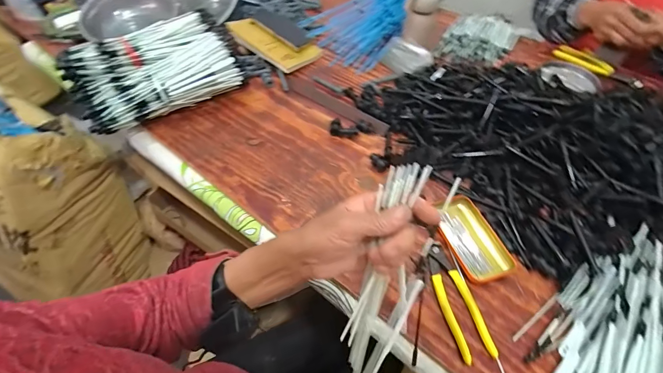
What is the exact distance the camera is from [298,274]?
348 mm

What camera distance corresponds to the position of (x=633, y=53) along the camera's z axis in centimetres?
93.6

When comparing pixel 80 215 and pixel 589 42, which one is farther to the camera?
pixel 589 42

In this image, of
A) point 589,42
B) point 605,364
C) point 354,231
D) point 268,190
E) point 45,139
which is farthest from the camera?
point 589,42

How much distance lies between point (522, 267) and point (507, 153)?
0.225 meters

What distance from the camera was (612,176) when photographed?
2.040ft

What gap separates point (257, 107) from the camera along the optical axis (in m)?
0.779

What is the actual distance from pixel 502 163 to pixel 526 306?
0.259m

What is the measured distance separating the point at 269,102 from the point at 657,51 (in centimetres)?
105.4

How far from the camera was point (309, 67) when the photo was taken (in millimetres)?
896

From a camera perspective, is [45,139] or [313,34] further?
[313,34]

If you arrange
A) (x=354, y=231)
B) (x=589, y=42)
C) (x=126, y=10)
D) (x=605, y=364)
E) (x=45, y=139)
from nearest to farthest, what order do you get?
(x=354, y=231) → (x=605, y=364) → (x=45, y=139) → (x=126, y=10) → (x=589, y=42)

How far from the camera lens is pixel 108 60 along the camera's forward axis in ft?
2.400

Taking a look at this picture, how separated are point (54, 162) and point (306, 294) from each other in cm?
67.8

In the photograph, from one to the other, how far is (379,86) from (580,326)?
0.595m

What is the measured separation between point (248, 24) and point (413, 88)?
507mm

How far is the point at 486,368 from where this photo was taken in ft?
1.437

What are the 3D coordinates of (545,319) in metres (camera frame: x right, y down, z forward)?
(0.297, 0.184, 0.471)

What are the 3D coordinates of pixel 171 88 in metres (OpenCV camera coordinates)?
(-0.334, -0.206, 0.710)

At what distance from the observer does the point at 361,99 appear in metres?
0.764

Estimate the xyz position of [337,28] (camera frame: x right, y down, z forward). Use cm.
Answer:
(1.8, -45.3, 97.0)

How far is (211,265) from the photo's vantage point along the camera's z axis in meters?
0.393

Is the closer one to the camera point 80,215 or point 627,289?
point 627,289
